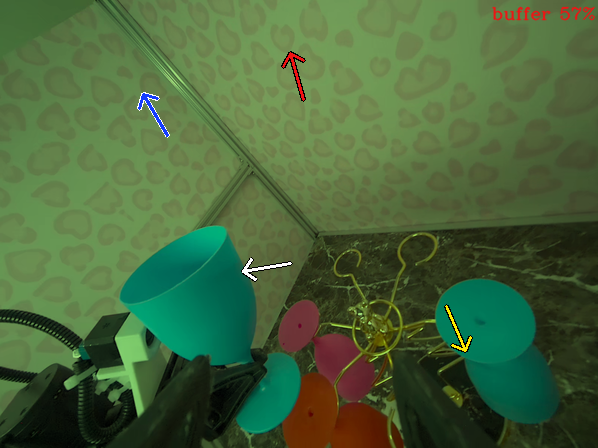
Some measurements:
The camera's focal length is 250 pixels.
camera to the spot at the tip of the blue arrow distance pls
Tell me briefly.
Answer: It's roughly 73.8 centimeters from the lens.
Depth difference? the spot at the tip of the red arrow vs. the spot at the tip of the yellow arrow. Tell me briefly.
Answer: 34.9 centimeters more distance.
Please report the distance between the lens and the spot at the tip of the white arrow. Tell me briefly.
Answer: About 19.8 centimeters from the camera.
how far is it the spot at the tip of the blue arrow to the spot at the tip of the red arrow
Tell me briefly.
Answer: Approximately 46.6 centimeters.
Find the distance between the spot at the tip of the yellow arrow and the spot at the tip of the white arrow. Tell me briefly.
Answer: Around 20.8 centimeters, point to point.
